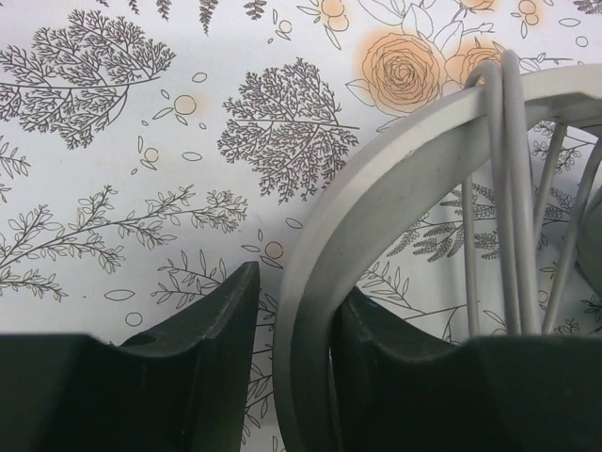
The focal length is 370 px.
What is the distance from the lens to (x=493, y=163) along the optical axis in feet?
0.301

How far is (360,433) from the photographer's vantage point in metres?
0.078

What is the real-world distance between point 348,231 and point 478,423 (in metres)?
0.072

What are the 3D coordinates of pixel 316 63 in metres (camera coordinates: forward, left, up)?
(0.165, -0.010, 0.074)

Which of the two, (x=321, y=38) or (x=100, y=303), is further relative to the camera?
(x=321, y=38)

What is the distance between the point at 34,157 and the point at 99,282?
0.057 m

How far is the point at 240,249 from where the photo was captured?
0.504 feet

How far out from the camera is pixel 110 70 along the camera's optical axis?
15.5 cm

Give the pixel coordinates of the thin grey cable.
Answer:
[516, 189]

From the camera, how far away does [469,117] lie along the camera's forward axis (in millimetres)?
95

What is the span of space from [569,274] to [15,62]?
259 millimetres

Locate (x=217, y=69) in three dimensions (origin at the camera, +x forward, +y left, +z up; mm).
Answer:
(160, 33, 70)

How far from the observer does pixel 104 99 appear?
15.3 cm

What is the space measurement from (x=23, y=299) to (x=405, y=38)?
19.9 cm

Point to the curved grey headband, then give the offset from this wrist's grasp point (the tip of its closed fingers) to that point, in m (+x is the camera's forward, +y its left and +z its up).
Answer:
(376, 178), offset (-0.051, -0.023, 0.032)

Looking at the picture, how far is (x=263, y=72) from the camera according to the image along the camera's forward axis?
16.2cm

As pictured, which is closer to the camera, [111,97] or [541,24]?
[111,97]

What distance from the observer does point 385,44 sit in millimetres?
169

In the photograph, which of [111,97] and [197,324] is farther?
[111,97]
